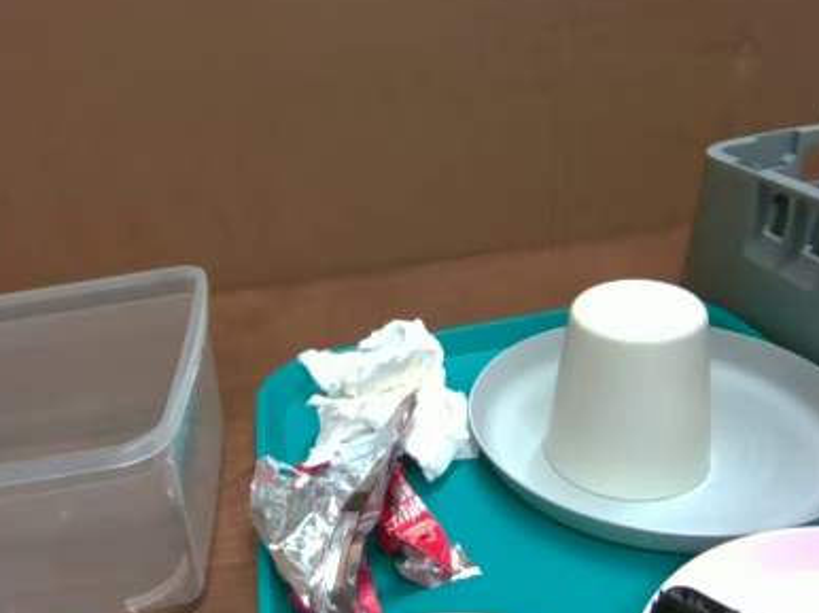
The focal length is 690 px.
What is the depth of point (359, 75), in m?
0.54
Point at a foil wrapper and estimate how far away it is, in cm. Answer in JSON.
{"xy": [317, 503], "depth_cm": 29.2}
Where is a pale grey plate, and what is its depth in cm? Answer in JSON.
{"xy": [794, 431], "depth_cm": 34.7}
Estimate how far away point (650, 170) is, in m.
0.58
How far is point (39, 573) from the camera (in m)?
0.29
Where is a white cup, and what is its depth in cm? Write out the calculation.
Pixel: (629, 429)
Edge pixels: (628, 281), (628, 499)
Size in pixels = 499 - 281 = 218 px
Real size ≈ 10.2 cm
Depth = focal length × real size / size in pixels = 690 × 10.2 / 218 = 32.3 cm
